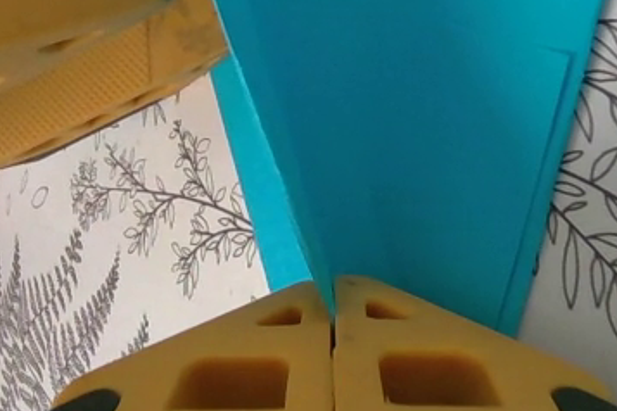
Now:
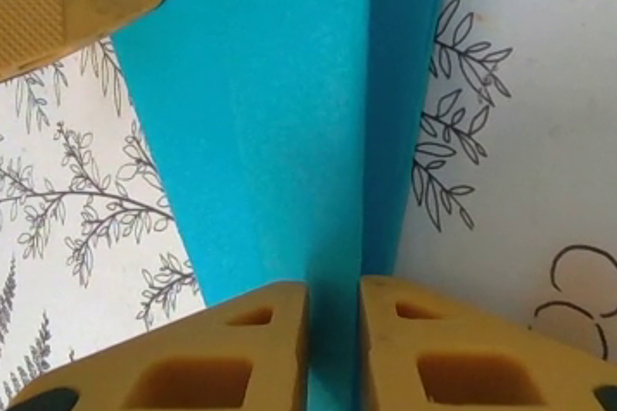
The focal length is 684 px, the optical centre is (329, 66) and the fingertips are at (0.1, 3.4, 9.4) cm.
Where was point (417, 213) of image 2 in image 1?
[592, 315]
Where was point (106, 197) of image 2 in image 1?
[219, 210]
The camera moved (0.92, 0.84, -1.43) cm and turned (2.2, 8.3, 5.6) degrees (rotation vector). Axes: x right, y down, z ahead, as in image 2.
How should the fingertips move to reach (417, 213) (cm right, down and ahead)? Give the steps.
In image 1: (592, 315)
Lens distortion: small
With the camera's turn undone = (592, 315) rotated by (-2.2, -8.3, -5.6) degrees = (510, 311)
Parallax in y = 311 - 213 = 98 px
Pixels from centre = 311 - 66 = 245 px
Depth = (focal length * move down - pixels from centre * move ahead) / parallax = (684 * 0.84 - 245 * (-1.43)) / 98 = (574.56 - (-350.35)) / 98 = 924.91 / 98 = 9.4 cm
Right of the camera = (x - centre x) * depth / focal length = (417 - 329) * 9.4 / 684 = 1.2 cm
Down from the camera = (y - centre y) * depth / focal length = (213 - 66) * 9.4 / 684 = 2.0 cm
From the fingertips = (right, down, depth) - fingertips = (1.2, 2.0, 9.4) - (0.1, 3.4, 9.4) = (1.1, -1.4, 0.0) cm
Between the fingers? maybe
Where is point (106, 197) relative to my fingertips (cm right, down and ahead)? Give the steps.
In image 1: (219, 210)
Lens distortion: small
With the camera's turn undone = (219, 210) rotated by (-2.2, -8.3, -5.6) degrees = (130, 258)
Parallax in y = 258 - 197 = 61 px
Pixels from centre = 258 - 66 = 192 px
Depth = (focal length * move down - pixels from centre * move ahead) / parallax = (684 * 0.84 - 192 * (-1.43)) / 61 = (574.56 - (-274.56)) / 61 = 849.12 / 61 = 13.9 cm
Right of the camera = (x - centre x) * depth / focal length = (106 - 329) * 13.9 / 684 = -4.5 cm
Down from the camera = (y - centre y) * depth / focal length = (197 - 66) * 13.9 / 684 = 2.7 cm
From the fingertips = (right, down, depth) - fingertips = (-4.5, 2.7, 13.9) - (0.1, 3.4, 9.4) = (-4.6, -0.7, 4.5) cm
Between the fingers? no
